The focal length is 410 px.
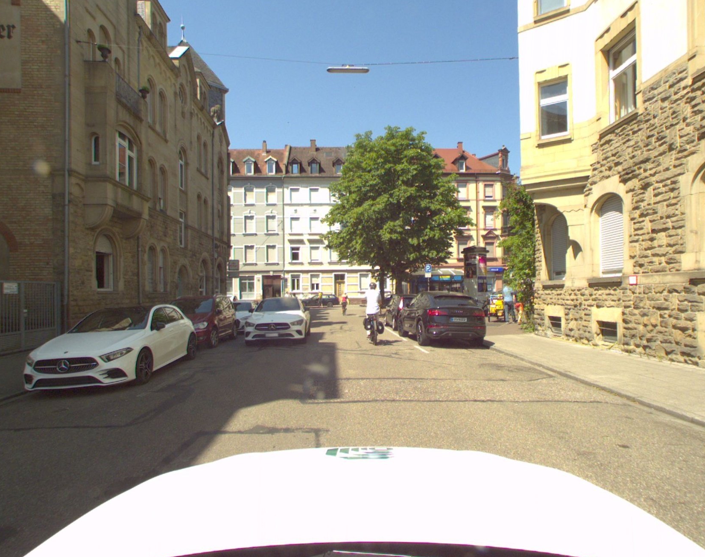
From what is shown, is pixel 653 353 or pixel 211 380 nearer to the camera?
pixel 211 380

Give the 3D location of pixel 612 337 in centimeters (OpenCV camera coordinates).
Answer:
(654, 149, 1038)

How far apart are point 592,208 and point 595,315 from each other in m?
2.80

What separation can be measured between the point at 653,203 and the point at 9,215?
17468 millimetres

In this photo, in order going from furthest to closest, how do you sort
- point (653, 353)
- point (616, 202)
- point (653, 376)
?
1. point (616, 202)
2. point (653, 353)
3. point (653, 376)

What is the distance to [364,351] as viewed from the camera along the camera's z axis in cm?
1041

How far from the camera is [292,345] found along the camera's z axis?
12.0 m

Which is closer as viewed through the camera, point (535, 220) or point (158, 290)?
point (535, 220)

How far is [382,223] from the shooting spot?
22.9 metres

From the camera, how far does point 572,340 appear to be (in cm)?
1185

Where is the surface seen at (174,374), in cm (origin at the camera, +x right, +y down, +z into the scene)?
(-357, 192, 827)

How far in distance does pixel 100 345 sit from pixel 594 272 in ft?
37.5

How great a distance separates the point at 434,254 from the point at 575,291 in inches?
399

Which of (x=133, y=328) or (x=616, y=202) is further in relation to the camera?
(x=616, y=202)

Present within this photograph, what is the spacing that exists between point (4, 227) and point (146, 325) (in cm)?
853

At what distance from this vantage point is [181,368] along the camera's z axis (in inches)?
354

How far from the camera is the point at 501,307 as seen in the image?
62.2 feet

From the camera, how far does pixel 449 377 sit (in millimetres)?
7410

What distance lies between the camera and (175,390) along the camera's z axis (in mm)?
6804

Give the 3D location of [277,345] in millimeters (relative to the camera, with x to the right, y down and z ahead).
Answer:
(-2239, 1974, 12291)

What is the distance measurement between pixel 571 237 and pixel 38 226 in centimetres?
1582

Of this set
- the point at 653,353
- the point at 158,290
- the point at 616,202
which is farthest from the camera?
the point at 158,290

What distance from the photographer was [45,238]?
42.2 feet
